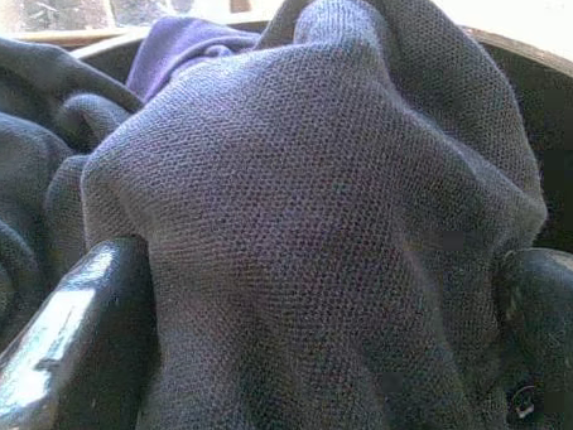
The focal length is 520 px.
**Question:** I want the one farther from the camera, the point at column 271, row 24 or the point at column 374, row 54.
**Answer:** The point at column 271, row 24

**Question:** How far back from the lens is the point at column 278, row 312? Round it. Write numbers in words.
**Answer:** Seven centimetres

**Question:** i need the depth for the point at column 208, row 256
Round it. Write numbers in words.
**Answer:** Eight centimetres

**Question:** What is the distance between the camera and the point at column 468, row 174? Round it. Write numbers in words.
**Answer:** Nine centimetres

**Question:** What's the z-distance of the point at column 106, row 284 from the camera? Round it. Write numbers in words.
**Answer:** Eight centimetres

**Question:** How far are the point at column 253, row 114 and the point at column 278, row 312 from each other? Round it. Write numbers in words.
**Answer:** Three centimetres

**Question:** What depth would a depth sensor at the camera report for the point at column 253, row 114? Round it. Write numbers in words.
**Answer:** Eight centimetres

